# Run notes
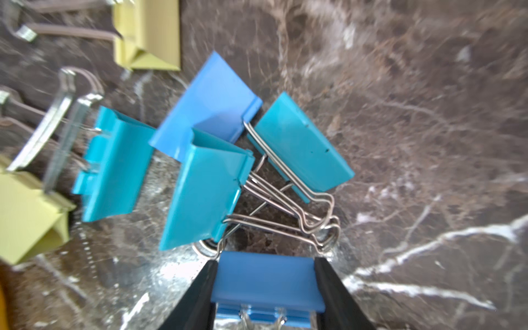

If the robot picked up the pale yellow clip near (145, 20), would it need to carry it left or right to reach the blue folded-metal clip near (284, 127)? Right.
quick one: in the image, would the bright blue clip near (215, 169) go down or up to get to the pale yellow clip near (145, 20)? Up.
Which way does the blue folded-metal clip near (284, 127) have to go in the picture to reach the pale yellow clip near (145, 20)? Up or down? Up.
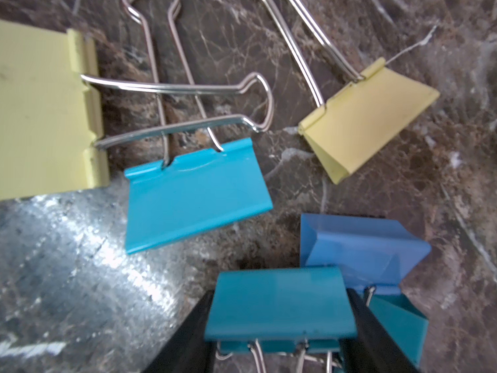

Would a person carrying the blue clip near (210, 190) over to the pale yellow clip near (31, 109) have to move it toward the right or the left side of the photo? Left.
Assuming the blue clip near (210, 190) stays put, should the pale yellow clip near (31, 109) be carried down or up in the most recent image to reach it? Down.
